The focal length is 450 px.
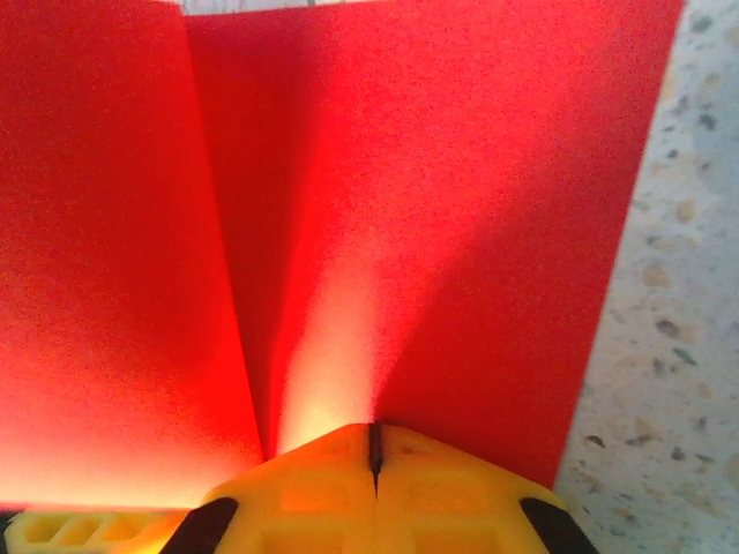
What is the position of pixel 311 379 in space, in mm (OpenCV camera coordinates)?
(-11, 18, 85)

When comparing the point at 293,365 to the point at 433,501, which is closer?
the point at 433,501

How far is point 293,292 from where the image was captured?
0.08 metres

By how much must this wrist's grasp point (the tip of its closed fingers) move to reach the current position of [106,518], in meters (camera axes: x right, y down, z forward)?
(-0.079, 0.035, 0.038)

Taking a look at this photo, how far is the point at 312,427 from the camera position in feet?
0.29

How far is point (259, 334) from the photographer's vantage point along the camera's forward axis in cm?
8.6

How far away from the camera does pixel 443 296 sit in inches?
2.63

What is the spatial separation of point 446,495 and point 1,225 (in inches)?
3.40

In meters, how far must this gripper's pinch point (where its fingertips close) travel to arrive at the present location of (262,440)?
0.03

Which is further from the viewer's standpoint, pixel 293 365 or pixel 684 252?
pixel 293 365

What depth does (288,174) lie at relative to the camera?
0.07m

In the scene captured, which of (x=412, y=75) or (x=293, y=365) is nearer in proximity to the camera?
(x=412, y=75)

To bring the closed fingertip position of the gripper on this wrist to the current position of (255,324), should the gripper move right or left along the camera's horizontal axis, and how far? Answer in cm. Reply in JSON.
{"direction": "left", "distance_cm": 2.3}

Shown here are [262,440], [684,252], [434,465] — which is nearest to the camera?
[684,252]

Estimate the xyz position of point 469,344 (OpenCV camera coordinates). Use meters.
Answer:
(0.015, 0.009, 0.067)

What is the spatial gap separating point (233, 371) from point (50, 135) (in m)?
0.05

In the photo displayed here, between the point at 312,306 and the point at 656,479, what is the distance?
0.06 meters

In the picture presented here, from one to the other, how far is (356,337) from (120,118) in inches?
2.05

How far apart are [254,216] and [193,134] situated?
0.054 ft

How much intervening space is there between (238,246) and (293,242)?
0.01 metres

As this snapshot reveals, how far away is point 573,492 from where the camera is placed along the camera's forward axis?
69mm

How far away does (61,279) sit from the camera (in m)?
0.08

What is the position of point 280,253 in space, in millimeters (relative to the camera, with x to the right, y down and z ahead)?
(-15, -5, 77)

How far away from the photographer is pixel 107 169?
7.5 cm

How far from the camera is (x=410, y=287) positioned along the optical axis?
0.226ft

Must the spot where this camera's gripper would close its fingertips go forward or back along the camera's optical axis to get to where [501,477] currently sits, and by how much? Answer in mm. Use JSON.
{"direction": "back", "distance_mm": 25}

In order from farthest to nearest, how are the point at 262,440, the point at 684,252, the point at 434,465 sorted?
1. the point at 262,440
2. the point at 434,465
3. the point at 684,252
